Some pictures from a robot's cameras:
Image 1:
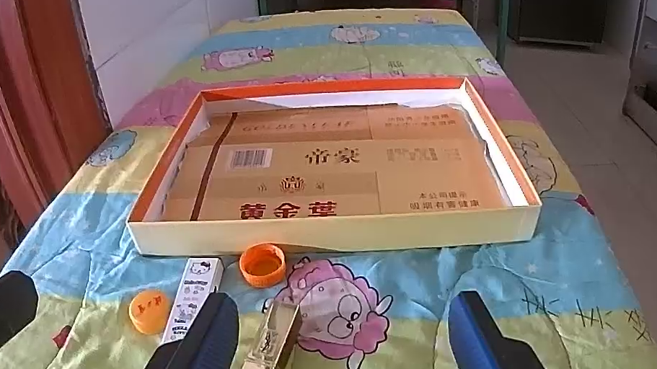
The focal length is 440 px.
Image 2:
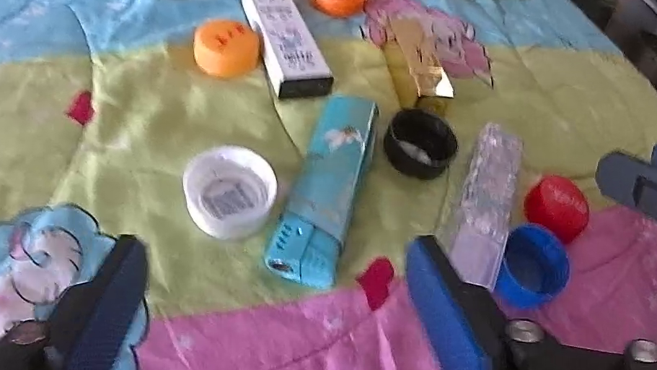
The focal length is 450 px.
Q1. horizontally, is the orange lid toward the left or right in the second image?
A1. Left.

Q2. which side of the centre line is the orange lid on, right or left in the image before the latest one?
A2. Left.

